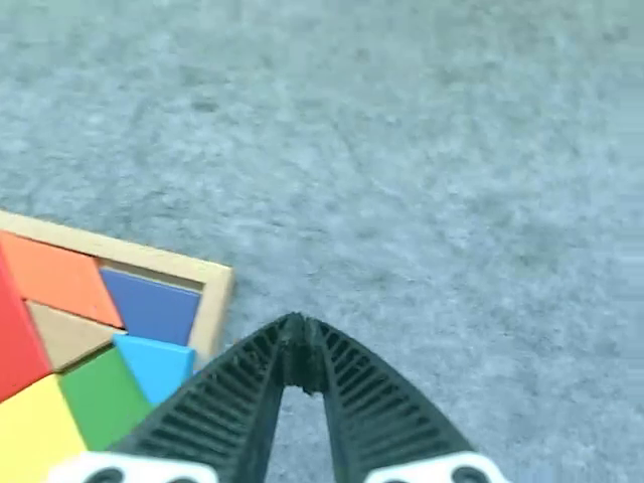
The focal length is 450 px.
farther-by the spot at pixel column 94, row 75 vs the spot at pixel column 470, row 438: 1.9 inches
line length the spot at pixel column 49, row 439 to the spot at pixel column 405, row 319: 6.0 inches
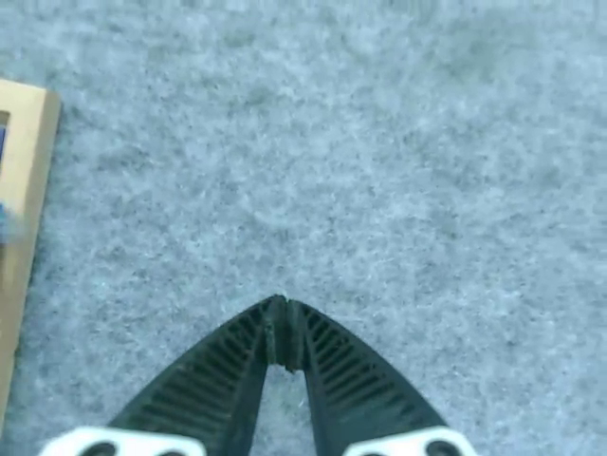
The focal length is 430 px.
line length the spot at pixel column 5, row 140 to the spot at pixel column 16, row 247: 1.3 inches
